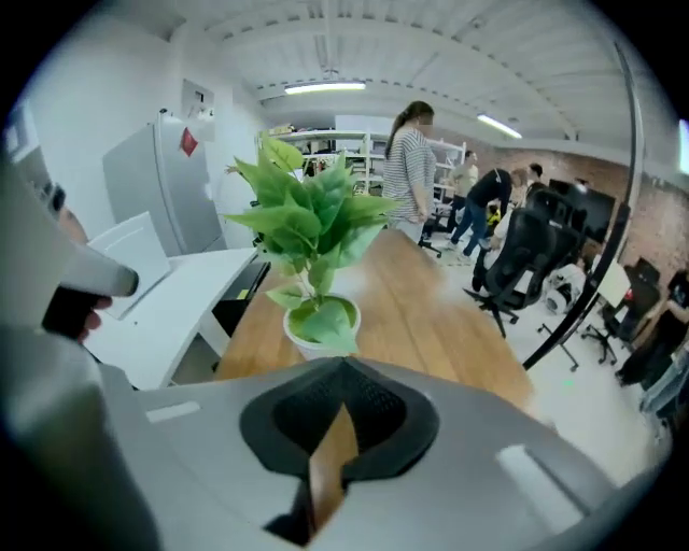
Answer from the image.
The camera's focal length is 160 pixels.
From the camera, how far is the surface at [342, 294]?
Close to 16in.
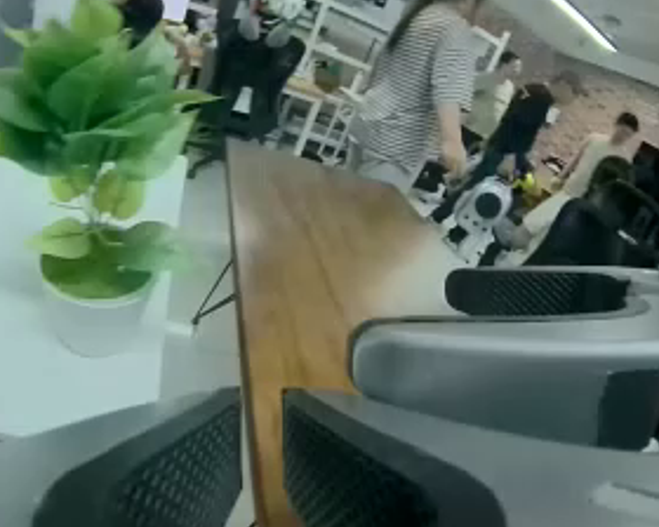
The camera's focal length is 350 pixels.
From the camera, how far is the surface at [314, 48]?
Close to 117in.
